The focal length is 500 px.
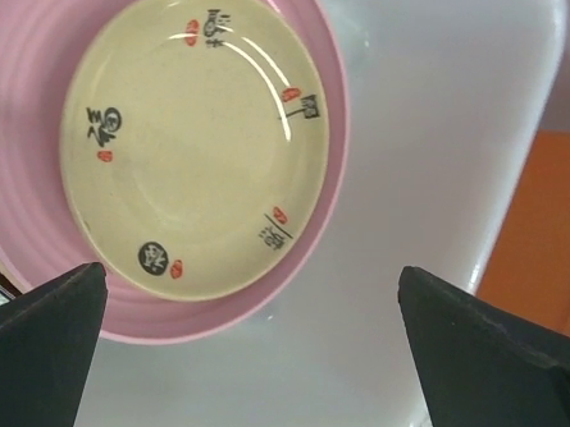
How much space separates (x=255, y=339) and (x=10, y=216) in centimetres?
22.5

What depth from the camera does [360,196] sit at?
1.209 ft

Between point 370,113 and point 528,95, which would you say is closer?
point 528,95

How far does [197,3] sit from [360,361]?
24.3cm

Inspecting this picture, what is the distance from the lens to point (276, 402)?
302 millimetres

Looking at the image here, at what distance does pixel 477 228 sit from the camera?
314 mm

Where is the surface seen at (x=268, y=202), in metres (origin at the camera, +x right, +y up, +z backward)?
(-0.010, 0.006, -0.283)

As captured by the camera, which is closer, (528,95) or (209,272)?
(209,272)

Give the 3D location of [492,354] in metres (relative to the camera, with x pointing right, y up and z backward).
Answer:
(0.038, -0.026, -0.094)

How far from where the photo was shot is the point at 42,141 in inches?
7.78

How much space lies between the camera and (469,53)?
329mm

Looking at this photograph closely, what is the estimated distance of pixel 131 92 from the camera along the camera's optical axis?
0.222 m

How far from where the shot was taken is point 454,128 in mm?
334

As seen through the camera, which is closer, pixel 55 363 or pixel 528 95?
pixel 55 363

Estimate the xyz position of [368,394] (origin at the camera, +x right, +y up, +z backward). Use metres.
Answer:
(0.054, -0.118, -0.328)

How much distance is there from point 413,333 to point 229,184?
0.149 metres

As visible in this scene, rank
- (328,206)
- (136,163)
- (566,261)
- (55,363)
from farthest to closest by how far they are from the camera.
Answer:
(566,261)
(328,206)
(136,163)
(55,363)

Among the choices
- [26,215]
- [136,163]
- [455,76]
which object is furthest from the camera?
[455,76]

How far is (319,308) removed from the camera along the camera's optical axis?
14.57 inches

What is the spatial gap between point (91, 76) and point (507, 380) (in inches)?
7.27

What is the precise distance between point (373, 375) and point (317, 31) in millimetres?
217

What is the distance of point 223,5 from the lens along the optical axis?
239 mm

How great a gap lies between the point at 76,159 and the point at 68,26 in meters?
0.054
